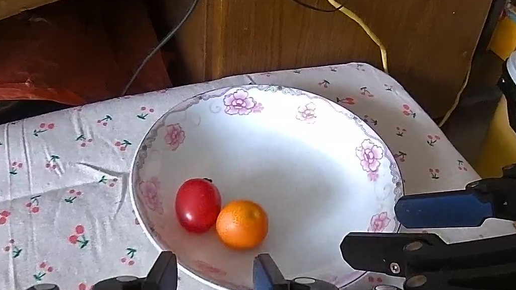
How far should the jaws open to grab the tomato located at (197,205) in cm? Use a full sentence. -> In reality, the tomato located at (197,205) is 2.8 centimetres wide.
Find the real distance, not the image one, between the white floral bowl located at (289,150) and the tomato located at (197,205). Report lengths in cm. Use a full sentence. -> The Euclidean distance from the white floral bowl located at (289,150) to the tomato located at (197,205) measures 10.3 centimetres.
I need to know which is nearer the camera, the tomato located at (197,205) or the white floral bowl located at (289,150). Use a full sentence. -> Of the tomato located at (197,205) and the white floral bowl located at (289,150), the shallower in depth is the tomato.
